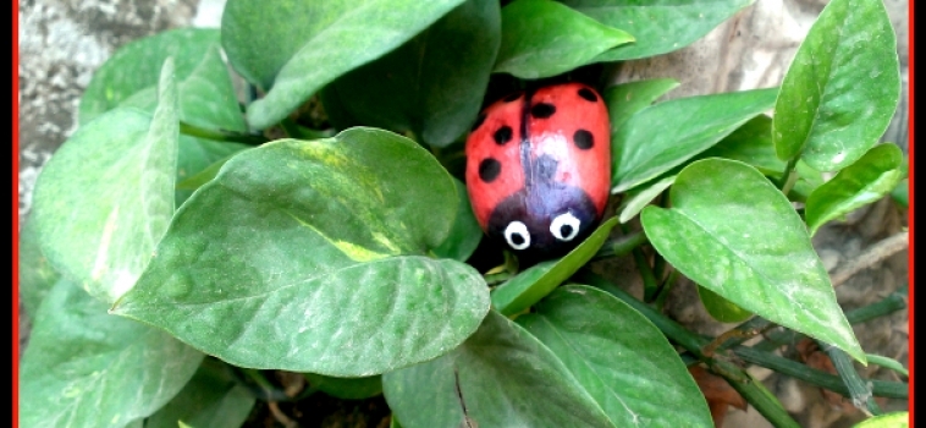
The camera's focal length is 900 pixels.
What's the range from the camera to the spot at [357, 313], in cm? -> It's roughly 21.5 cm from the lens.
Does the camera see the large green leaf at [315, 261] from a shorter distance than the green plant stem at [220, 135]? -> Yes
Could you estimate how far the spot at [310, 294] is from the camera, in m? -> I'd estimate 0.215 m.
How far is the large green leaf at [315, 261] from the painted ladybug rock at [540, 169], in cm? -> They're about 9.0 cm apart.
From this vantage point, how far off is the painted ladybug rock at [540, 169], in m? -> It's 0.283 m away.
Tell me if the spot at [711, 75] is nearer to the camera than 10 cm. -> No
